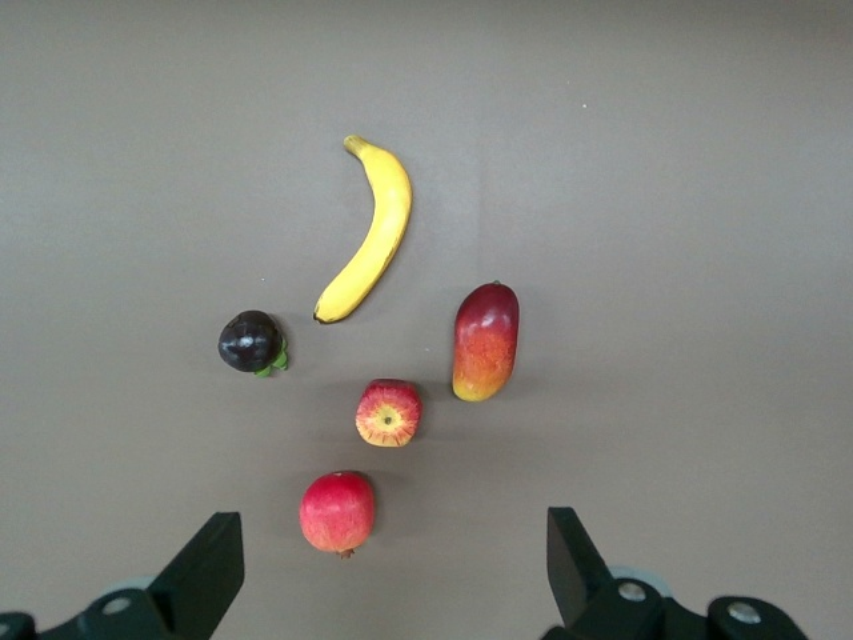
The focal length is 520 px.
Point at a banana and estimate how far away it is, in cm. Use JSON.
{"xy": [363, 272], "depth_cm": 50.7}
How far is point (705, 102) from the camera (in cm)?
51.4
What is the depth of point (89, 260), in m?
0.55
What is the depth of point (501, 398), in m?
0.56
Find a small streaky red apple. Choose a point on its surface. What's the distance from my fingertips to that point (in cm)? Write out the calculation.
Where the fingertips would meet: pixel (398, 521), depth ≈ 16.4 cm
Small streaky red apple: pixel (389, 410), depth ≈ 49.7 cm
Ahead = object depth - fingertip depth = 49.7 - 16.4 = 33.3 cm
Right of the fingertips ≈ -2.9 cm
Down from the fingertips ≈ 1.9 cm
Straight-line distance = √(ahead² + right² + down²) = √(33.3² + (-2.9)² + 1.9²) = 33.5 cm
